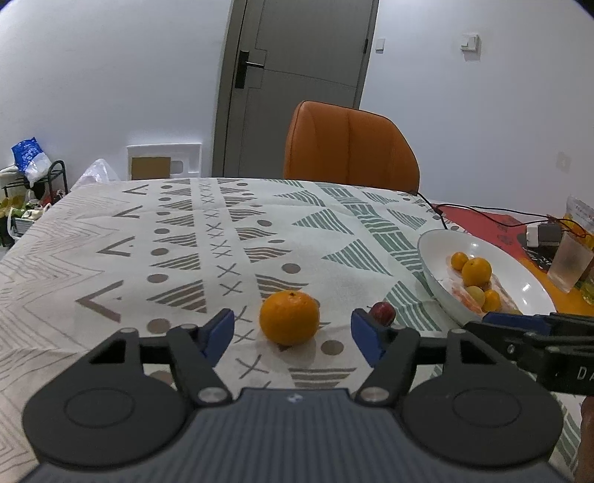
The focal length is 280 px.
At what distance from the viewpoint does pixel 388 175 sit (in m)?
0.82

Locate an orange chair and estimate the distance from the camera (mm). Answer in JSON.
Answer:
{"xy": [349, 149], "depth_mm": 781}

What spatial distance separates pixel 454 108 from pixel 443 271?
3.255 ft

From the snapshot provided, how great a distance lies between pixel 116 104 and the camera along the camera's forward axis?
3.807ft

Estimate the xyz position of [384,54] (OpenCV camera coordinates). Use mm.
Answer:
(529, -1139, 1270)

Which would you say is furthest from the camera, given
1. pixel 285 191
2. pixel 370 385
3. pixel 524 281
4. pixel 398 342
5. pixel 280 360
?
pixel 285 191

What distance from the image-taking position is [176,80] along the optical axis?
1218 mm

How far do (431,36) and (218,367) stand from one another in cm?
149.5

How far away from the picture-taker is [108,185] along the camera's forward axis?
1.237 ft

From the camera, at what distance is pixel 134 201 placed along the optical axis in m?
0.34

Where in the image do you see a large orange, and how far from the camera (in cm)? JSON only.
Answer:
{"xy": [289, 318], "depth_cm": 18.1}

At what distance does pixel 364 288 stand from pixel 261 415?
21.5 centimetres

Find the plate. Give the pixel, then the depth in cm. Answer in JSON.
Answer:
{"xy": [442, 245], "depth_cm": 31.5}

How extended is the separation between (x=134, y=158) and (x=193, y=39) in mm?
755

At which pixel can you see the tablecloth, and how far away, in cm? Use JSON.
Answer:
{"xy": [186, 242], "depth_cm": 27.4}

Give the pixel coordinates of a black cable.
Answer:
(438,212)

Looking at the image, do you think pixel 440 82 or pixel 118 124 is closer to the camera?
pixel 440 82

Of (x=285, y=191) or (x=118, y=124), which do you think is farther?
(x=118, y=124)

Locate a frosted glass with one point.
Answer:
(570, 262)

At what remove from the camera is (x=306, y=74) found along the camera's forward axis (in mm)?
1402

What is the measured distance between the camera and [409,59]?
1092 millimetres

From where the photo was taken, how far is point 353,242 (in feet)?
1.08

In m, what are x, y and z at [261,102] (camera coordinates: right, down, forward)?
(-0.190, -0.838, 1.431)
